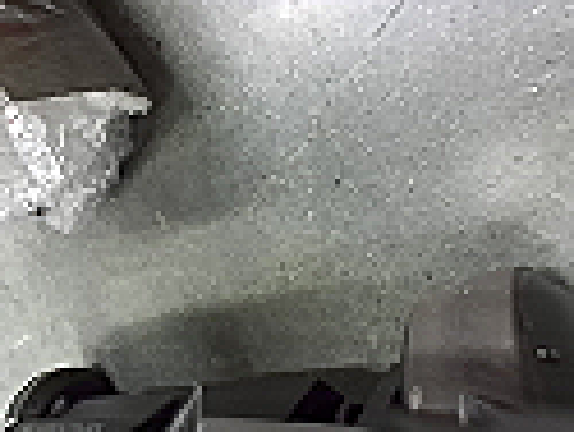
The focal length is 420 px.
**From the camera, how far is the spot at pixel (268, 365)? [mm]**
Approximately 409 mm.

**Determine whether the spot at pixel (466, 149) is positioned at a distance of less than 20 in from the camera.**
yes

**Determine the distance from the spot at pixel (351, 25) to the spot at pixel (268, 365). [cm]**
Roughly 31.1 cm.

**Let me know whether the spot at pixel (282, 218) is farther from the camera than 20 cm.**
yes

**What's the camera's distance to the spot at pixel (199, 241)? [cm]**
Close to 41.6 cm.

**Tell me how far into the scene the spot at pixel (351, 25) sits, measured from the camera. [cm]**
About 28.0 cm from the camera.

